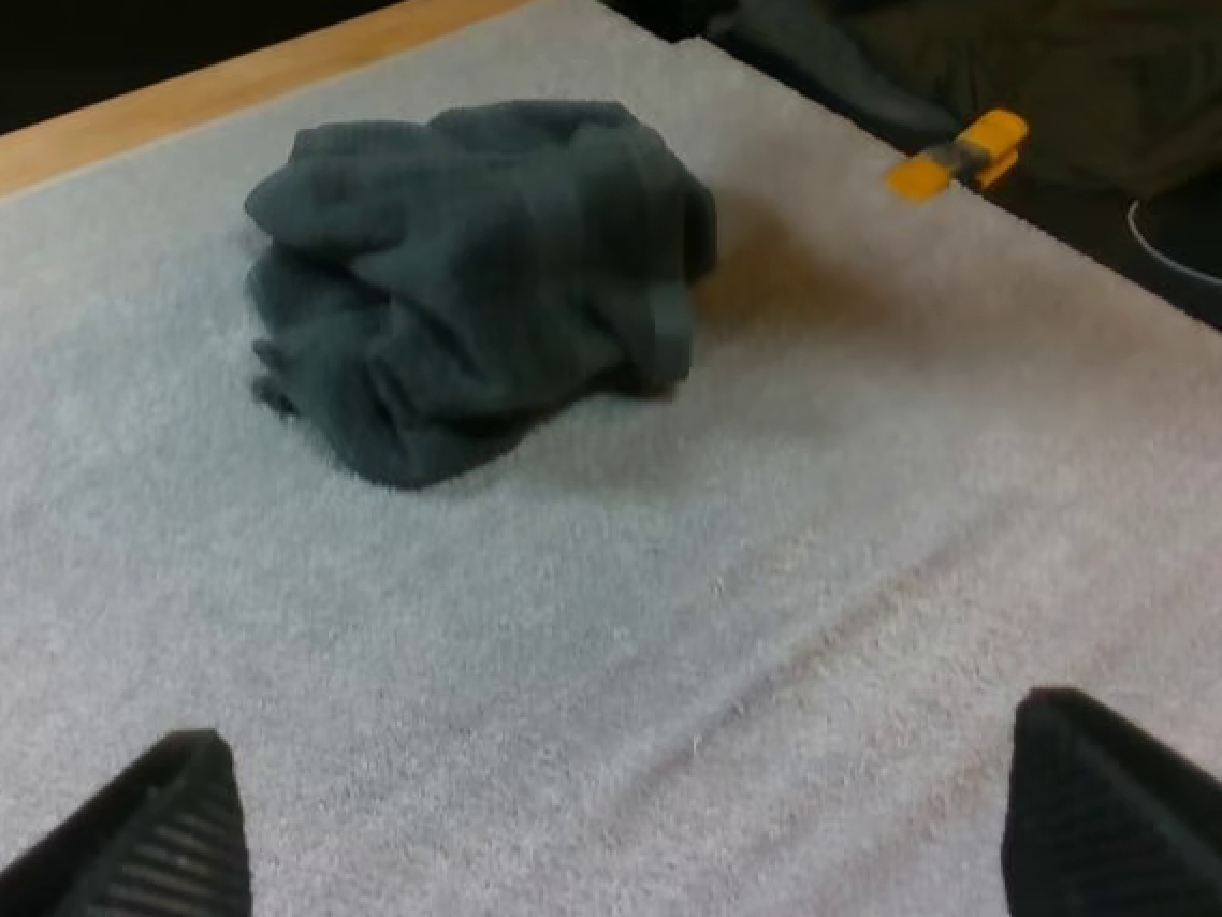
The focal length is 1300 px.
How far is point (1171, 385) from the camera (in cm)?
60.3
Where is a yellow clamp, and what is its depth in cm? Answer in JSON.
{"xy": [980, 155], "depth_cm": 71.5}
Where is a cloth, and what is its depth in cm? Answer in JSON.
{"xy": [699, 660], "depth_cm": 45.2}
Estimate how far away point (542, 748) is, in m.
0.417
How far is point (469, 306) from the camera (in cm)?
53.3
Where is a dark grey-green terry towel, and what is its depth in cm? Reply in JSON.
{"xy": [479, 267], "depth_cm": 54.0}
